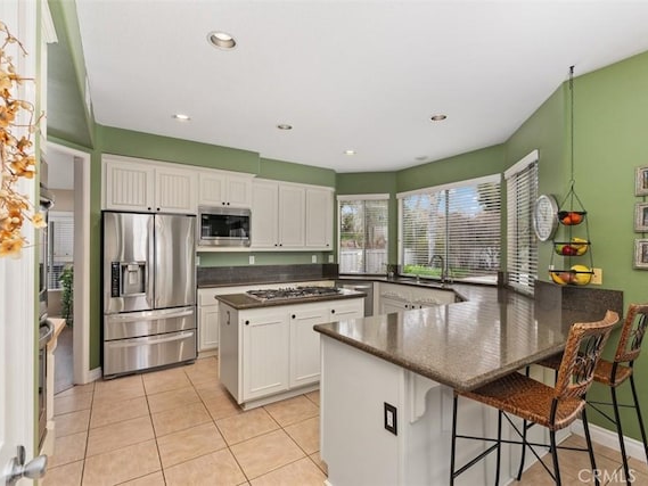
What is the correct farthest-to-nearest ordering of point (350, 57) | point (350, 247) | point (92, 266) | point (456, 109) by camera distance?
point (350, 247) → point (92, 266) → point (456, 109) → point (350, 57)

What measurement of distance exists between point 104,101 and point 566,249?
3915 millimetres

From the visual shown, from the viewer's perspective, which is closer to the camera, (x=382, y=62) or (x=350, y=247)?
(x=382, y=62)

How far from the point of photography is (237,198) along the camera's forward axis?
4456 mm

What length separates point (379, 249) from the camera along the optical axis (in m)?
5.45

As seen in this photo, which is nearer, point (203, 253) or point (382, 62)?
point (382, 62)

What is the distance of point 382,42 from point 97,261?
3.41 meters

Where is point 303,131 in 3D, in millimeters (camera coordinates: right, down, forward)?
(-218, -1226, 3707)

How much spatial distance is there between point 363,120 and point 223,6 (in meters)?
1.78

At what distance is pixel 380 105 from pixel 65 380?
4.10 metres

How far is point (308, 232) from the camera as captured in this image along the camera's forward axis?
17.1ft

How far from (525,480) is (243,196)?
397 centimetres

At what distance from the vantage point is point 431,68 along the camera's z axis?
2.30 meters

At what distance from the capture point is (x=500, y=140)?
3801 millimetres

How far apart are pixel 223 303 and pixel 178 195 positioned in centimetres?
167

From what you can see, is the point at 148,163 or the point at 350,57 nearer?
the point at 350,57

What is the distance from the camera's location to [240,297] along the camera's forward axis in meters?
3.11

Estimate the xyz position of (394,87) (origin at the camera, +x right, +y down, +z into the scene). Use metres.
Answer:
(0.55, -1.21, 2.59)

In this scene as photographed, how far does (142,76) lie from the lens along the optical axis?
8.44ft

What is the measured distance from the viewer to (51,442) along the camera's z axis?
7.60 ft

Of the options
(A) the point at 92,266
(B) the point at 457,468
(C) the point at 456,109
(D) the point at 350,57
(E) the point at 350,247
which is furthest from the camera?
(E) the point at 350,247

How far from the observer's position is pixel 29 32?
89cm

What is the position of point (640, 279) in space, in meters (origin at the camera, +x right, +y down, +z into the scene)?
(2.04, 0.23, 2.08)
